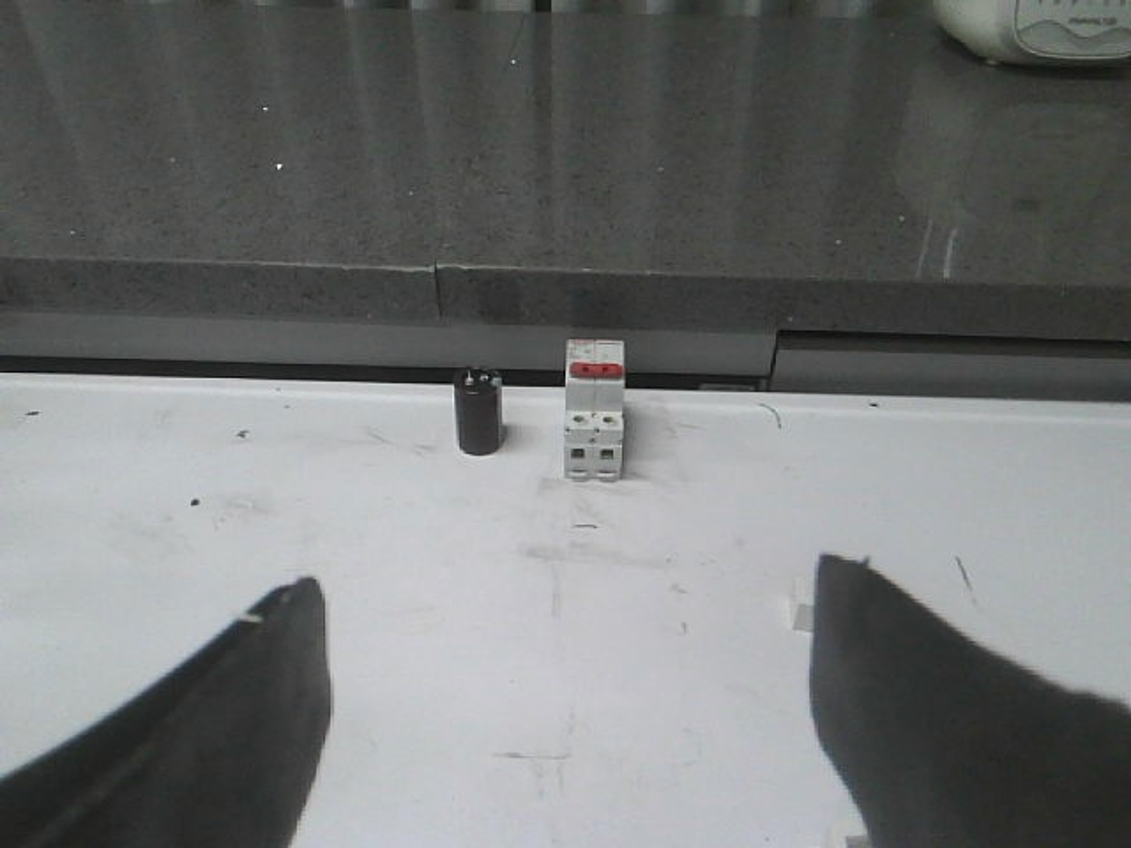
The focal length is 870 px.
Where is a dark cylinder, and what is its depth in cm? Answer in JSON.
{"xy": [478, 384], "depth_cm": 53.2}
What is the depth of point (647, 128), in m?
0.750
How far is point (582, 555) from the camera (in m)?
0.491
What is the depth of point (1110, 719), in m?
0.076
